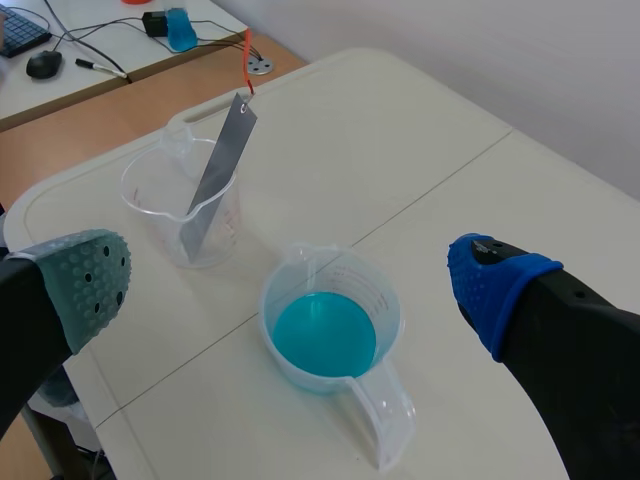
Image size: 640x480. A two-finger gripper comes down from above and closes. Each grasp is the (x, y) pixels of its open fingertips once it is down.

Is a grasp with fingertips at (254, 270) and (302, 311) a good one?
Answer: Yes

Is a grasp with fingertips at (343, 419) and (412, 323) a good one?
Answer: Yes

